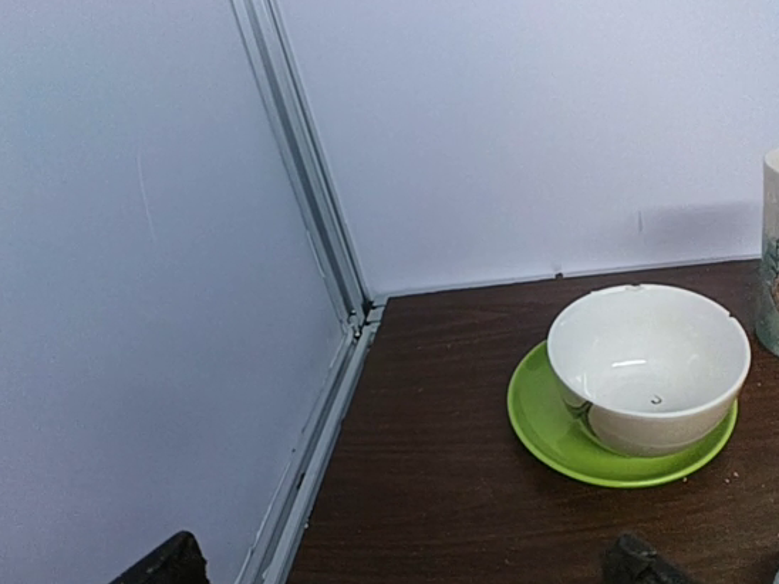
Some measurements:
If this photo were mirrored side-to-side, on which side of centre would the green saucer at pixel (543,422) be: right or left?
left
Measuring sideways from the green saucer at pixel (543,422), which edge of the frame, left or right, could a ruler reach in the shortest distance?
right
